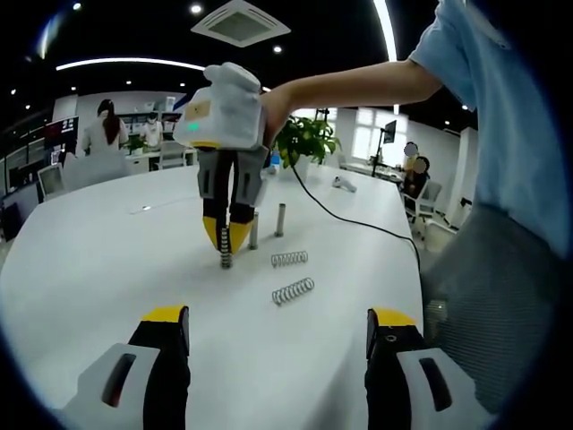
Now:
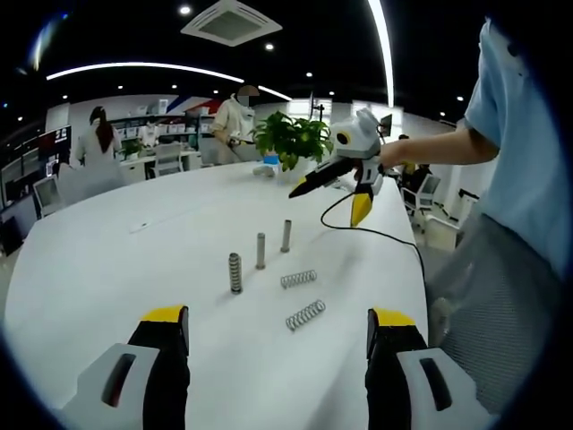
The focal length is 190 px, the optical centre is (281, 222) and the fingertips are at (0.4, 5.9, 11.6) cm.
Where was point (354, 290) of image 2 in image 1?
[348, 277]
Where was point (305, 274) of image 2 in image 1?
[297, 254]
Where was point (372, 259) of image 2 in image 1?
[367, 251]
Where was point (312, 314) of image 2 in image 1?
[300, 291]
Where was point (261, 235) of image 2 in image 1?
[255, 213]
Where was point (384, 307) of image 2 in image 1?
[383, 306]
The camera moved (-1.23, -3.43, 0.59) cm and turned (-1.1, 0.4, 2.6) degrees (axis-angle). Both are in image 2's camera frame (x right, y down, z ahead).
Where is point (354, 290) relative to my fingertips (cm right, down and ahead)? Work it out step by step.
In image 1: (348, 277)
Lens distortion: too large to triangulate
Estimated depth ≈ 24.9 cm
Right of the camera ≈ 10.7 cm
Down from the camera ≈ 9.9 cm
Offset = (right, down, depth) - fingertips = (10.7, 9.9, 24.9) - (0.4, 5.9, 11.6) = (10.3, 4.0, 13.3) cm
Is that point where the fingertips would close? no
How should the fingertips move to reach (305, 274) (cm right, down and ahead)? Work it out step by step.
In image 1: (297, 254)
Lens distortion: small
Without the rotation = (297, 254) rotated by (1.1, -0.4, -2.6) degrees = (297, 250)
Disparity in y = 250 - 274 = -24 px
Pixels from centre = 250 - 222 = 28 px
Depth = (focal length × move down - pixels from centre × move ahead) / disparity = (190 × (-3.43) - 28 × 0.59) / (-24) = (-651.7 - 16.52) / (-24) = -668.22 / (-24) = 27.8 cm
Right of the camera ≈ 3.6 cm
Down from the camera ≈ 7.9 cm
Offset = (right, down, depth) - fingertips = (3.6, 7.9, 27.8) - (0.4, 5.9, 11.6) = (3.2, 2.0, 16.2) cm
Is that point where the fingertips would close? no
